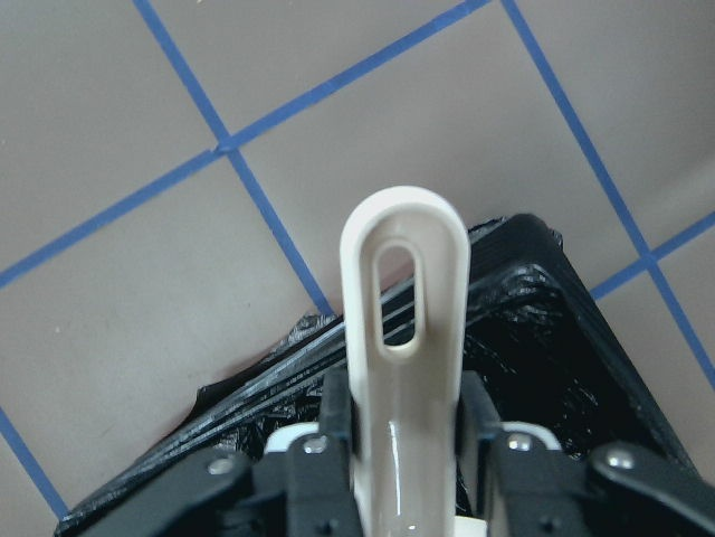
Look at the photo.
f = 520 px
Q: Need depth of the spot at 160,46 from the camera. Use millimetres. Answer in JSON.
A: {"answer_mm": 375}
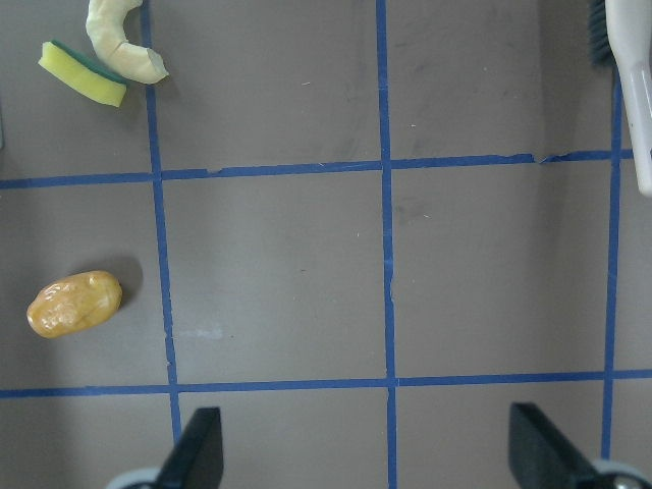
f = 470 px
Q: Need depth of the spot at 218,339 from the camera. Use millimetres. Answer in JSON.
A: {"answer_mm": 524}
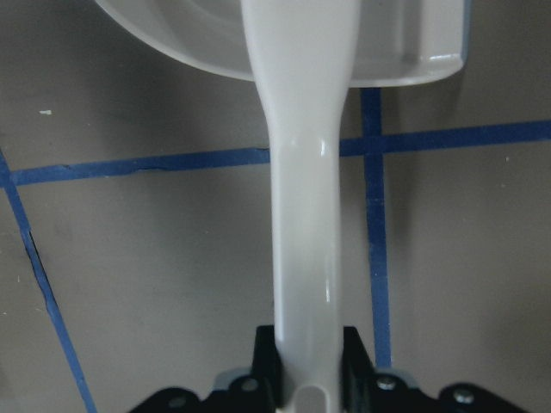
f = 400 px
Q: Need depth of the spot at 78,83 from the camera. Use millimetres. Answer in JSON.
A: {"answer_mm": 232}
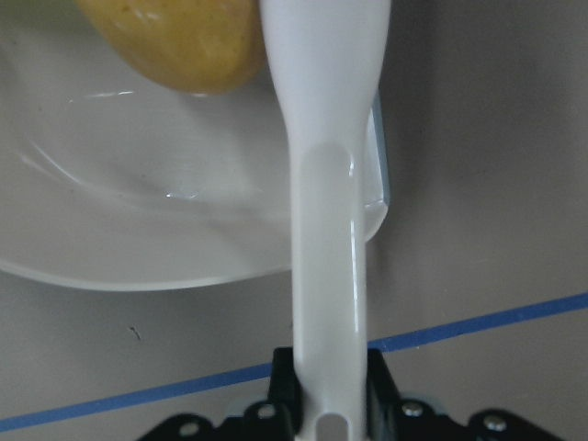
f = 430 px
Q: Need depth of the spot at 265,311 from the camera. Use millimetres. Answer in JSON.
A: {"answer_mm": 224}
